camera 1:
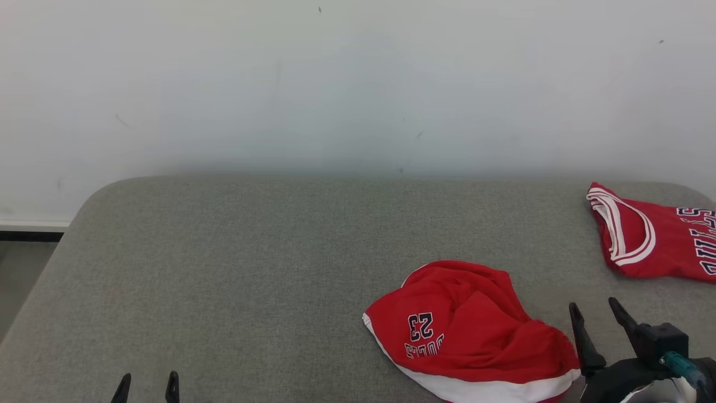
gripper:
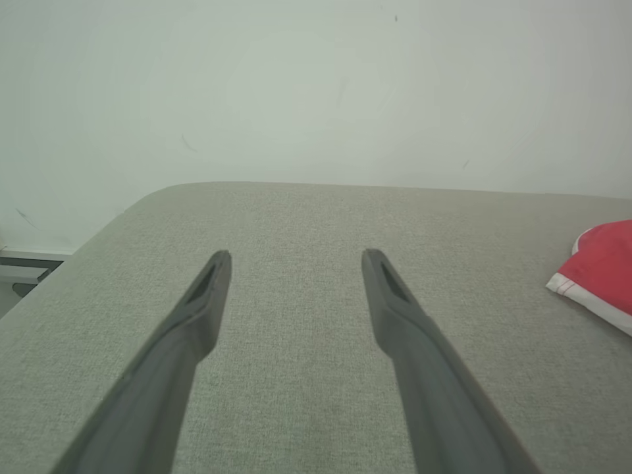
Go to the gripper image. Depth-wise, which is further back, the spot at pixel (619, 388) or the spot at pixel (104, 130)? the spot at pixel (104, 130)
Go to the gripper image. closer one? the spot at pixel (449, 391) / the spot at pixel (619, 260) the spot at pixel (449, 391)
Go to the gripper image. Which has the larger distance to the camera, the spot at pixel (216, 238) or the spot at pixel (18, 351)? the spot at pixel (216, 238)
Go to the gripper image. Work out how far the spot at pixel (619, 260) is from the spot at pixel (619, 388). approx. 11.2 cm
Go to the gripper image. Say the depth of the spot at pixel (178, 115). approx. 64.5 cm
